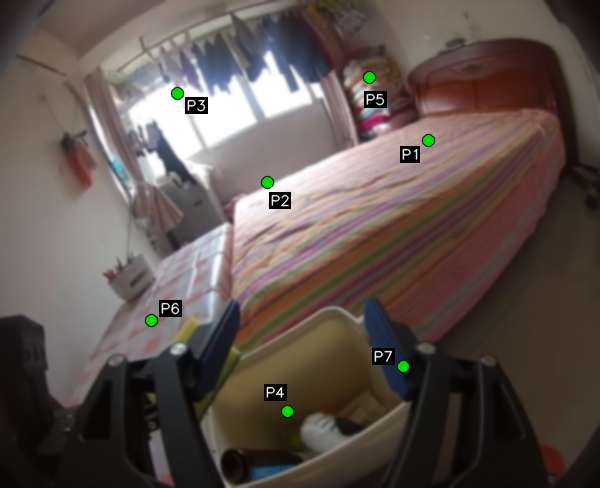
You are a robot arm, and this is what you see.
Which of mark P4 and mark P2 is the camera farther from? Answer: Mark P2.
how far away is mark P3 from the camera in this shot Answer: 209.7 centimeters.
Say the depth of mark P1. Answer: 93.0 centimeters.
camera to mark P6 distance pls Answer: 50.4 centimeters.
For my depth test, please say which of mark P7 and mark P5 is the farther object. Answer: Mark P5.
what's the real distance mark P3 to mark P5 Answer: 228.0 centimeters.
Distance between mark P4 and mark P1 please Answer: 120.1 centimeters.
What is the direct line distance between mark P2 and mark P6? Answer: 246.5 centimeters.
